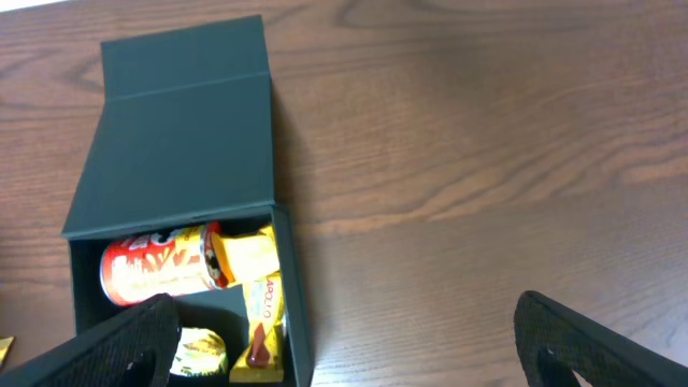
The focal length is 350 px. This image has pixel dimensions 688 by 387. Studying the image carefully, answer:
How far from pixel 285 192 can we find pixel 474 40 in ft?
0.959

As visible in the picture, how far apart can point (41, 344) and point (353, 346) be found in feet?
1.142

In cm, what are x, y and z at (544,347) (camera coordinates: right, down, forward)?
(4.7, 3.6, 7.9)

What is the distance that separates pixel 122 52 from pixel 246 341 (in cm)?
37.7

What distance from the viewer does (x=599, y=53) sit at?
41.5cm

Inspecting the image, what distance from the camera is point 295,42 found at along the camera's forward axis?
0.423 meters

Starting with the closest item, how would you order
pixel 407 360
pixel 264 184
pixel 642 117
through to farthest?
pixel 264 184
pixel 407 360
pixel 642 117

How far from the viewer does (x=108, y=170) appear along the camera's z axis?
1.171 feet

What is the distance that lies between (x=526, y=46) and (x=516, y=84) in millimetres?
50

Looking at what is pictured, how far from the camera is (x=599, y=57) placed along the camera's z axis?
0.414 m

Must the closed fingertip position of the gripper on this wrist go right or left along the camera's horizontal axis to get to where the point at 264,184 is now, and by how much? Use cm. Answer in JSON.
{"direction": "left", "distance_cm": 7.1}

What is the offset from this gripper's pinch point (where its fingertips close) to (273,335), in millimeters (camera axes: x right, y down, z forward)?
(-69, 114, 265)

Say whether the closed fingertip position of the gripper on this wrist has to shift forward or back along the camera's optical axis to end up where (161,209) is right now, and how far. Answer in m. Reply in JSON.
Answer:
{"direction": "forward", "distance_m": 0.227}

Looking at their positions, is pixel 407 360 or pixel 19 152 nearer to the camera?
pixel 407 360

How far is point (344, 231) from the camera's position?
39.6 cm

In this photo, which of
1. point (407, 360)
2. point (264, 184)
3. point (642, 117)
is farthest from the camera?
point (642, 117)

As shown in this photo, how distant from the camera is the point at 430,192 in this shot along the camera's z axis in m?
0.399

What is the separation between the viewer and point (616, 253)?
1.269ft

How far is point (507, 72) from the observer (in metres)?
0.414

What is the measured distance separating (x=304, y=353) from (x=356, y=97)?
287mm

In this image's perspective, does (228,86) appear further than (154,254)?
Yes

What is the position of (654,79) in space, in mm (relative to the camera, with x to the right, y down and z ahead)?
(371, -133, 409)

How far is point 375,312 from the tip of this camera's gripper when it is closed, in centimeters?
30.8

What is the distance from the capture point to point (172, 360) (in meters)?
0.093

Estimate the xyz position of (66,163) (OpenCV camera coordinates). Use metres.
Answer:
(-0.326, -0.033, 0.410)

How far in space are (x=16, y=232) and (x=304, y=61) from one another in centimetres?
39.1

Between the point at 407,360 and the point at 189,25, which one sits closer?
the point at 407,360
